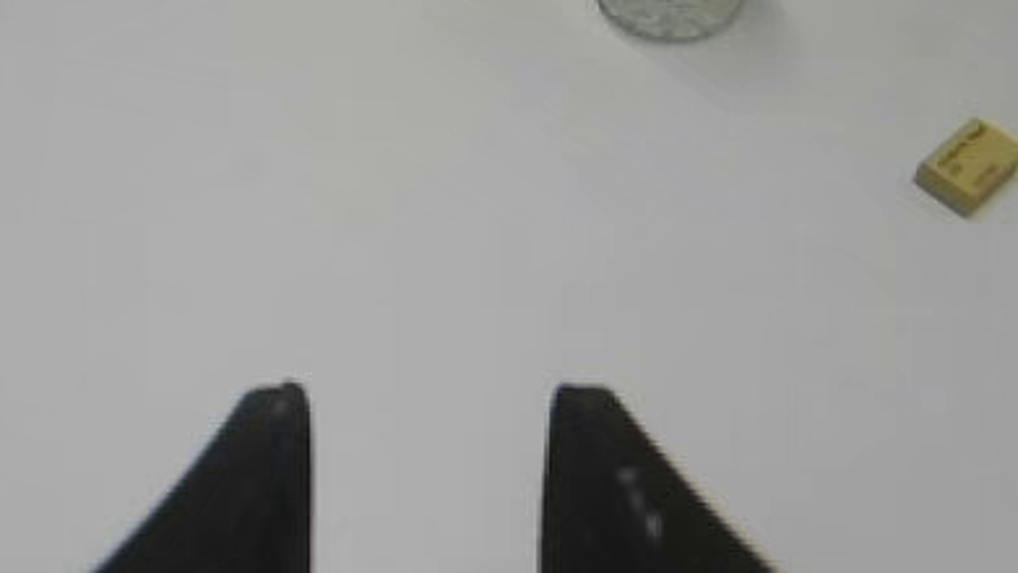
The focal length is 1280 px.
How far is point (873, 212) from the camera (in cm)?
43.7
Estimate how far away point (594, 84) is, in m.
0.478
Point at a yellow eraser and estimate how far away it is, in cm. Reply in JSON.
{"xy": [977, 157], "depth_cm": 43.8}
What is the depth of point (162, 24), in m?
0.501
